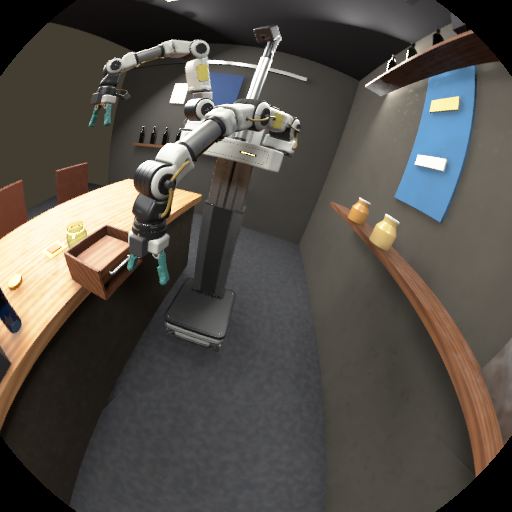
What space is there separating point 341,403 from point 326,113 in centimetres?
320.9

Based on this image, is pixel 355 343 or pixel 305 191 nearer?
pixel 355 343

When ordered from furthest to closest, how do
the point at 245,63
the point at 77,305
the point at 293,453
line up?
the point at 245,63 → the point at 293,453 → the point at 77,305

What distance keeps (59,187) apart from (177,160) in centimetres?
195.5

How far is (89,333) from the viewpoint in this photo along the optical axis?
489 millimetres

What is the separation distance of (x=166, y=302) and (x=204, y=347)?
51.9 cm

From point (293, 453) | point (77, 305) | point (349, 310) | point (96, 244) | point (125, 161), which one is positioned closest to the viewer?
point (77, 305)

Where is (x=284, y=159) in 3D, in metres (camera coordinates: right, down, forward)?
(0.411, -1.391, 2.452)

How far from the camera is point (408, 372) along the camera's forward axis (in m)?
0.521

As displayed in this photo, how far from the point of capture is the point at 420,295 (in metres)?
0.425

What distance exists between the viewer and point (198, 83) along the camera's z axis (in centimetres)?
47.1

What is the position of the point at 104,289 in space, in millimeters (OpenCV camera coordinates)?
(-429, 95, 407)

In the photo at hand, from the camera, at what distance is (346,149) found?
1.929 m

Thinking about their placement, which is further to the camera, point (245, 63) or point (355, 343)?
point (245, 63)

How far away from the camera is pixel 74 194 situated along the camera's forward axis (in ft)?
4.047

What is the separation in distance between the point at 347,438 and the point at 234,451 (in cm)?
63.3

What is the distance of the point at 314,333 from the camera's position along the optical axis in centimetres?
156.6

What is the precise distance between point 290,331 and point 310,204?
6.472ft

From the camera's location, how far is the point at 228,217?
0.989m

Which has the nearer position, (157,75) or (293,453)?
(293,453)

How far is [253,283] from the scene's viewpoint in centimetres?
194.1

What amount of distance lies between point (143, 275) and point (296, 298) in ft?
4.921

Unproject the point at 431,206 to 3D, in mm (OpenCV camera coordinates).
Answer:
(873, -246, 625)
